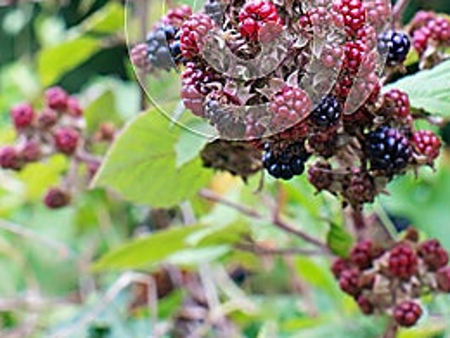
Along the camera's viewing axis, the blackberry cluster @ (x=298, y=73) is 25.5 in out.
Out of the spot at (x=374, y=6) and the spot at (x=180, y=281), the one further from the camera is the spot at (x=180, y=281).
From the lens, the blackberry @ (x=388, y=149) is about 26.2 in away.
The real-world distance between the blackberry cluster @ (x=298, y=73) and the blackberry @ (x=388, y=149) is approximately 1.9 in.
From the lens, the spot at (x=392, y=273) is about 29.4 in away.
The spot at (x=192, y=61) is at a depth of 25.8 in.
